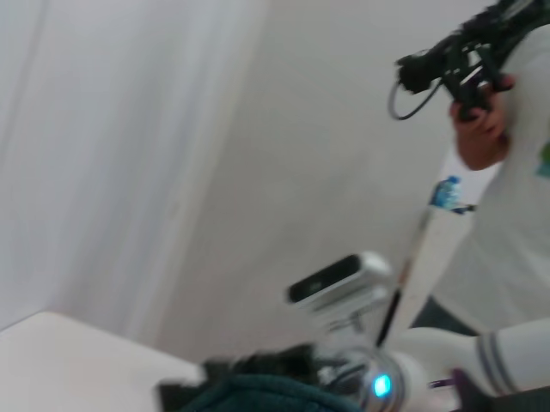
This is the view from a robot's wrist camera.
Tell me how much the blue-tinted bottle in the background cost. Can't tell from the photo.
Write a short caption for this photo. A tilted, blurry view of a white robot arm with a glowing blue light beside a person holding a black device.
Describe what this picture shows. A blurry, tilted view shows part of a white robot arm with a lit blue light and a camera-like device, a white surface at the lower left, pale walls or curtains, and a person in a white shirt holding black equipment on the right.
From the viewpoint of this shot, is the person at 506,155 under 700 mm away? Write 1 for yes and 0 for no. 0
